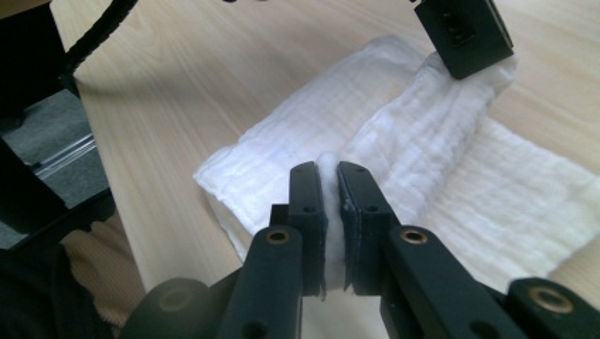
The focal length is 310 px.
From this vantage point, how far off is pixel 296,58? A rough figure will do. 0.23 metres
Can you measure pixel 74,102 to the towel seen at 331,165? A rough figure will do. 1.69 metres
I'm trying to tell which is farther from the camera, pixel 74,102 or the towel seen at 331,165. pixel 74,102
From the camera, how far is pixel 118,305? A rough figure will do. 0.23 metres
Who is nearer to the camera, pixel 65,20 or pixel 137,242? pixel 137,242
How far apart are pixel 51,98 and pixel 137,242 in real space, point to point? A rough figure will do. 1.74 metres
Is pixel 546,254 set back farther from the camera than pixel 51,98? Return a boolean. false
